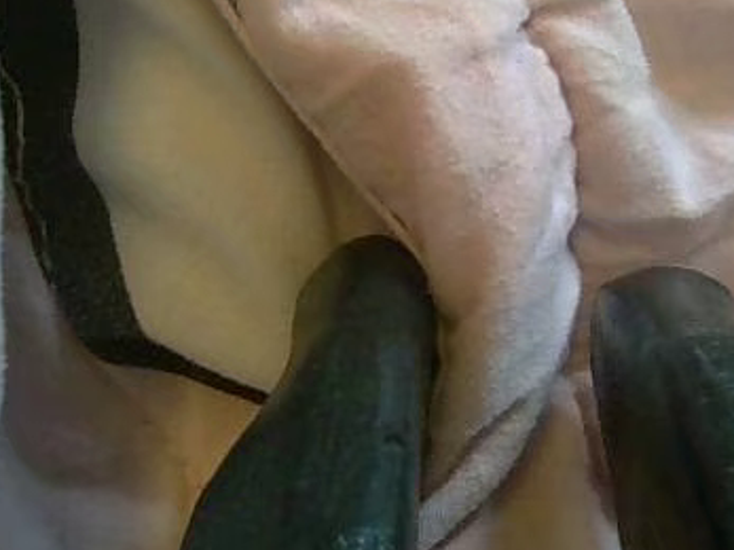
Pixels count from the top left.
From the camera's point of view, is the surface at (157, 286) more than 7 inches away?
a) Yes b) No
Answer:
b
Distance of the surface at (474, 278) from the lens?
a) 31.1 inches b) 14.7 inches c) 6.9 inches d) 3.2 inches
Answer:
d
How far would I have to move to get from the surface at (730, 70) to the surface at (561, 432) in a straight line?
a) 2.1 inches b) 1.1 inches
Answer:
a
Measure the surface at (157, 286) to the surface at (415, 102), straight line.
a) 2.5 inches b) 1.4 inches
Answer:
b
